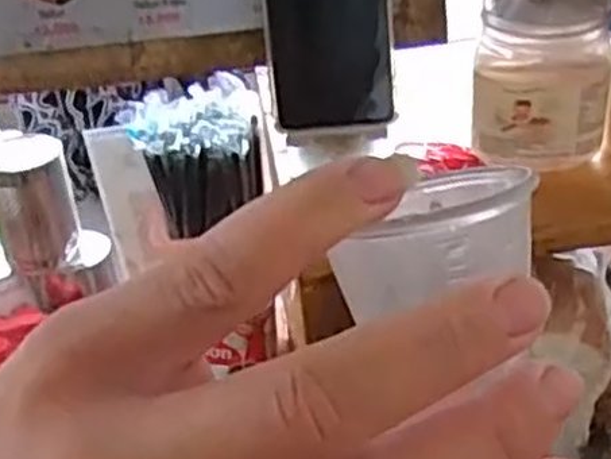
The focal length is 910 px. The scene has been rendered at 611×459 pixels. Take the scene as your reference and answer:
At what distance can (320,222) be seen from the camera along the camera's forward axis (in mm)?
162

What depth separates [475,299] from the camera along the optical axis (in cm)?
15.9

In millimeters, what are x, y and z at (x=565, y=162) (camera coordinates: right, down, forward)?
(160, -40, 556)

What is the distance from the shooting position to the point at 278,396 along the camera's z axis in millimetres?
148

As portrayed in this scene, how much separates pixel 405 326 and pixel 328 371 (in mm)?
15

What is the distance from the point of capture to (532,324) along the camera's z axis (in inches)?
6.40

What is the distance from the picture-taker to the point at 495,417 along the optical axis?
0.163 metres

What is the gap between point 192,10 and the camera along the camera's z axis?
1.873 feet

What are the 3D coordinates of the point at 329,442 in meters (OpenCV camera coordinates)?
(0.004, 0.035, 0.148)

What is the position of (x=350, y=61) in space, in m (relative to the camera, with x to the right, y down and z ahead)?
(0.027, -0.098, 0.555)

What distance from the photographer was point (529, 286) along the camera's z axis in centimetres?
16.4

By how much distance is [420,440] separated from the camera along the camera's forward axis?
0.520 feet

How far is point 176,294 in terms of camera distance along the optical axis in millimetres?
164
